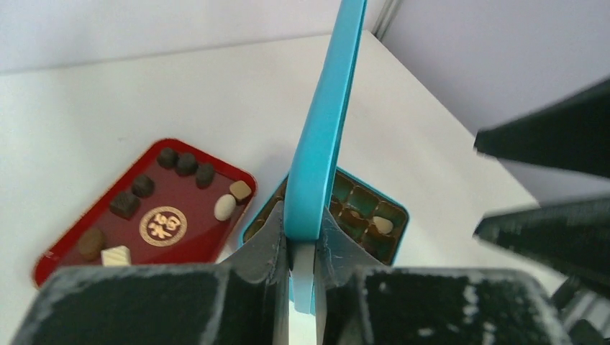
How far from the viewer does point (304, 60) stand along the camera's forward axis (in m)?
0.681

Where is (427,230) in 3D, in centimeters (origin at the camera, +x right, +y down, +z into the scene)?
(19.9, 9.3, 50.7)

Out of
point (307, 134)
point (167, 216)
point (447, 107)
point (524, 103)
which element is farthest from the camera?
point (447, 107)

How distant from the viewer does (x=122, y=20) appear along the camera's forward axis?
1.617ft

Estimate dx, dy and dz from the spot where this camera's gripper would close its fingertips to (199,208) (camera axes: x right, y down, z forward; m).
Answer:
(-0.146, 0.031, 0.277)

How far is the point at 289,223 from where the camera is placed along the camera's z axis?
0.096 meters

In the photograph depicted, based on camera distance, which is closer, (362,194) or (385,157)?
(362,194)

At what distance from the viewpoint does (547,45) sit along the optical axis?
57.0 centimetres

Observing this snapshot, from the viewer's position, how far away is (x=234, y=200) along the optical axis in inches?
17.09

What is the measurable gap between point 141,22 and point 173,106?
0.148 meters

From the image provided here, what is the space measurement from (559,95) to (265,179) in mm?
573

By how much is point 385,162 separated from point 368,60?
31.3 centimetres

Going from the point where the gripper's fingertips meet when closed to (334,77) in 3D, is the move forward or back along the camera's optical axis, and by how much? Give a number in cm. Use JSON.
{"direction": "back", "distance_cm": 3.0}

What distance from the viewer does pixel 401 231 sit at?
0.431 meters

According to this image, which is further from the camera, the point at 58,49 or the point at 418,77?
the point at 418,77

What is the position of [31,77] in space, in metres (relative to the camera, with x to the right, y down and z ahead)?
(-0.425, -0.148, 0.473)

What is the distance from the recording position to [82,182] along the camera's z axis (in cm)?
40.4

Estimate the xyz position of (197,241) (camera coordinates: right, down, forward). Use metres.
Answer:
(-0.141, 0.088, 0.399)

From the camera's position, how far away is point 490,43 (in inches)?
25.44

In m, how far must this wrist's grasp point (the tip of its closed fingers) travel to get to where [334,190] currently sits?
0.318

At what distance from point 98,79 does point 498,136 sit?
57.6cm

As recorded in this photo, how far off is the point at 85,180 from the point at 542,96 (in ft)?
2.622

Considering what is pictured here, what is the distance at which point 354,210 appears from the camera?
18.38 inches

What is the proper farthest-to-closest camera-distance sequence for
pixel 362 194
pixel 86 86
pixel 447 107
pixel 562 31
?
pixel 447 107, pixel 562 31, pixel 86 86, pixel 362 194

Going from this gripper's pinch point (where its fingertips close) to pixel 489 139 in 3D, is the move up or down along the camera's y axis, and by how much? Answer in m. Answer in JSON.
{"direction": "up", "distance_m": 0.037}

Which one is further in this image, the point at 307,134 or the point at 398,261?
the point at 398,261

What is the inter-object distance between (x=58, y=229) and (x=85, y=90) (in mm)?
239
